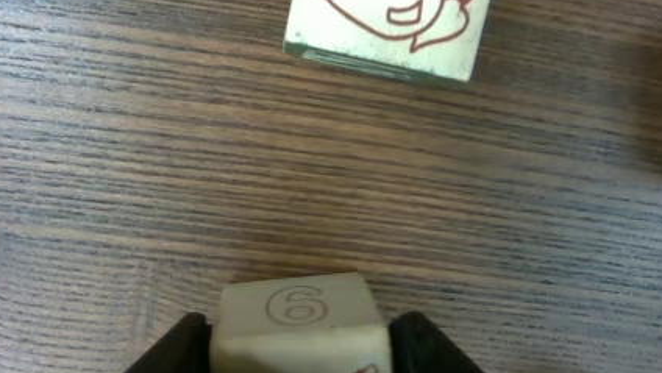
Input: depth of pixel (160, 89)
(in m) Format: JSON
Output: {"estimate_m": 0.103}
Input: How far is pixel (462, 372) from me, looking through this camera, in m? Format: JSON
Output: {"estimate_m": 0.071}
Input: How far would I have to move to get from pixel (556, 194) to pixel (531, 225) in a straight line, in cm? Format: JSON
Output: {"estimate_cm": 0.9}
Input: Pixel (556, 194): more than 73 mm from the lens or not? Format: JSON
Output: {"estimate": true}
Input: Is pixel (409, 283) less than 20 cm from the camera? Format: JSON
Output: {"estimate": true}
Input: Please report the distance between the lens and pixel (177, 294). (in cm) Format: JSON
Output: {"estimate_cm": 11.2}
